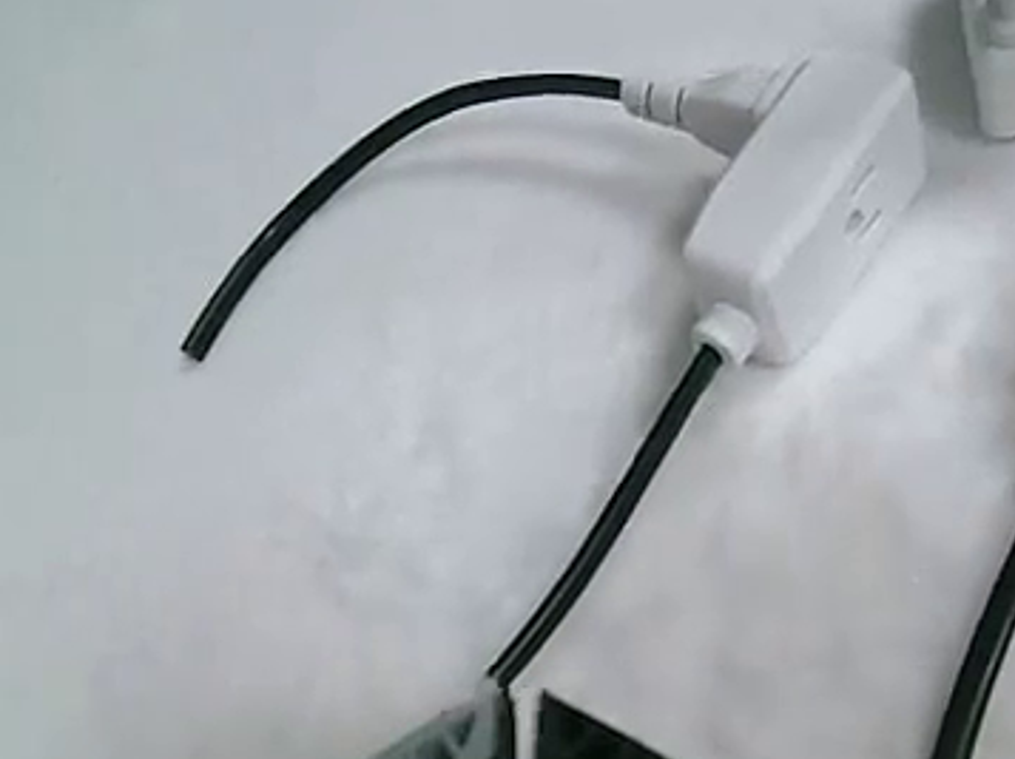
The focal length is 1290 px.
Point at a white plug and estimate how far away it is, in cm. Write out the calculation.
Pixel: (820, 135)
Edge pixels: (767, 71), (804, 347)
Span in the image = √((804 - 767)² + (347 - 71)²) = 278 px
Real span ≈ 4.7 cm
Depth = focal length × real span / span in the image = 1290 × 4.7 / 278 = 21.8 cm
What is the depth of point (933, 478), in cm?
19.5
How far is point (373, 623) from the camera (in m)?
0.212
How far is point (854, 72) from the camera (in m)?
0.205
